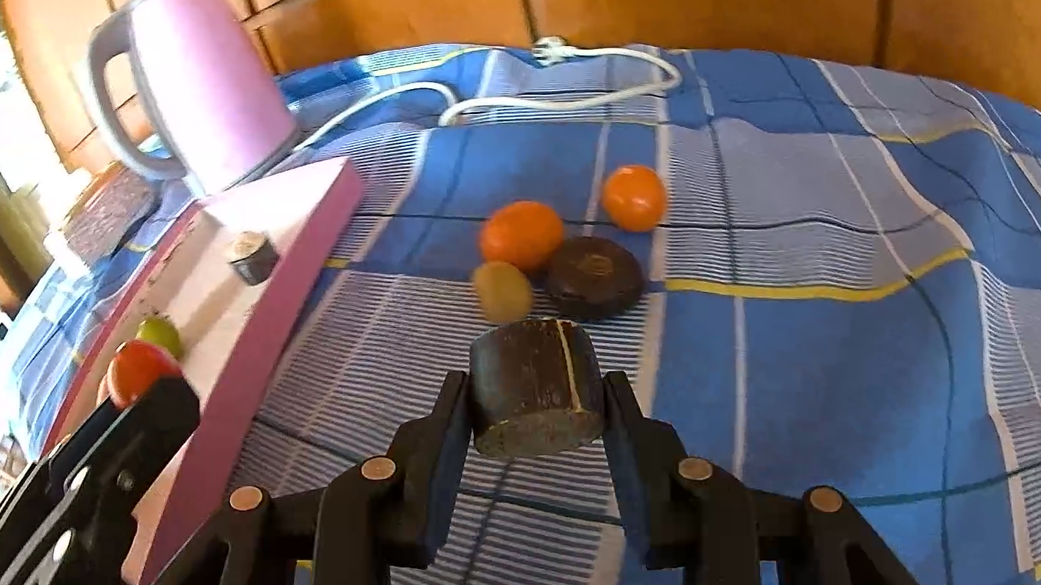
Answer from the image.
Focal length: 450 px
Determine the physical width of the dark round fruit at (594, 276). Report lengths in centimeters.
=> 4.4 cm.
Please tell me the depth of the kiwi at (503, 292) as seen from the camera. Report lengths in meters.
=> 0.194 m.
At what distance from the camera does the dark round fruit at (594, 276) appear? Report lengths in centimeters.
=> 19.2 cm.
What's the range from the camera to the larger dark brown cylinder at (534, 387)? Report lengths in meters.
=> 0.103 m.
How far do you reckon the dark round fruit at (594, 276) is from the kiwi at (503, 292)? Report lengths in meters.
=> 0.040 m.
